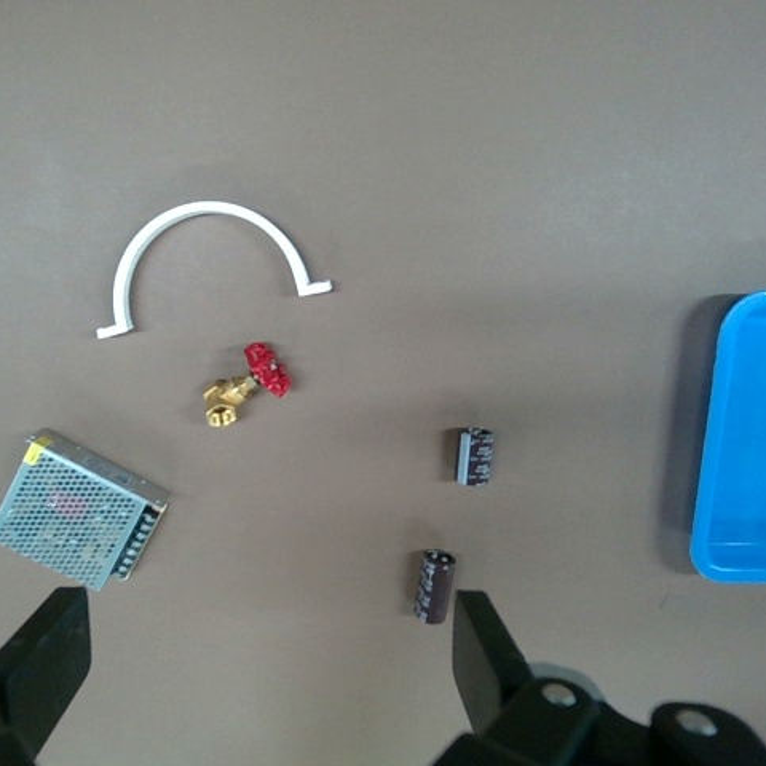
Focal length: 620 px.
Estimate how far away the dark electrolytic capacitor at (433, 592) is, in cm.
57.8
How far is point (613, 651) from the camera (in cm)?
60.6
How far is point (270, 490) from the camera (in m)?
0.569
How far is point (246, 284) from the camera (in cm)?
53.3
